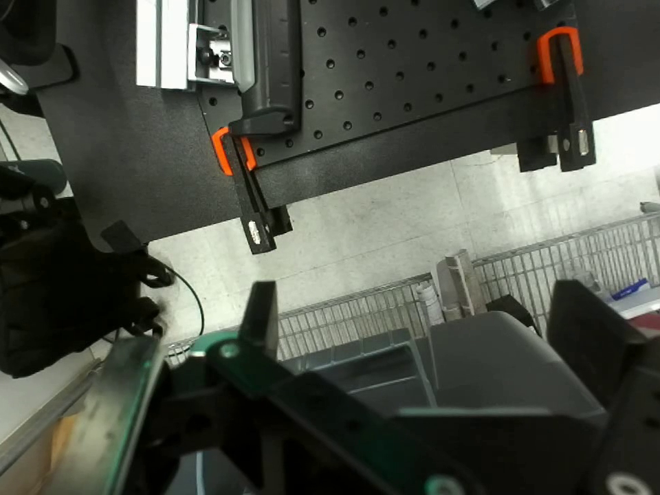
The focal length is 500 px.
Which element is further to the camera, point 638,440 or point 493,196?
point 493,196

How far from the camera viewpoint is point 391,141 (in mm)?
401

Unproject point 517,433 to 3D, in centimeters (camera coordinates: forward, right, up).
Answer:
(8.7, 3.2, -3.2)

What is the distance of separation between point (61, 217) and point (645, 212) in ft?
3.921

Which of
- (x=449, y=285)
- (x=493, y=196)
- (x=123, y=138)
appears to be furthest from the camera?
(x=493, y=196)

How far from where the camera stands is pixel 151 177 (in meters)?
0.446

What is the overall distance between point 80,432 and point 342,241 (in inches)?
43.09

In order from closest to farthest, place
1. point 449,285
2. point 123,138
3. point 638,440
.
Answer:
point 638,440 → point 123,138 → point 449,285

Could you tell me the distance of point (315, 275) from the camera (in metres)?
1.200

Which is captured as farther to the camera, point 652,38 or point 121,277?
point 121,277

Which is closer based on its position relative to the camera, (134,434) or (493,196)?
(134,434)

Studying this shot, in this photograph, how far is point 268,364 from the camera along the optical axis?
0.105m

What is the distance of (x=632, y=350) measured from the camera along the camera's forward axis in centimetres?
11.4

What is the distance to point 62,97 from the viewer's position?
437 millimetres

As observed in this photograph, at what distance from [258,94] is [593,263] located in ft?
2.943

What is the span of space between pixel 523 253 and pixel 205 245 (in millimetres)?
719

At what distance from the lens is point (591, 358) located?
0.426ft

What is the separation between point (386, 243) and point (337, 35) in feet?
2.635

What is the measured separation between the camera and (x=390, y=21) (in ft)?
1.238

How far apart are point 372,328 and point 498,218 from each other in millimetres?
382

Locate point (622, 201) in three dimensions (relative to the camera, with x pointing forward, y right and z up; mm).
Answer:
(1072, 619, 98)

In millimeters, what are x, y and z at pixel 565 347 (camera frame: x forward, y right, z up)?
(143, 67, -28)

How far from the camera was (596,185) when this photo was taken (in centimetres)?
107.2
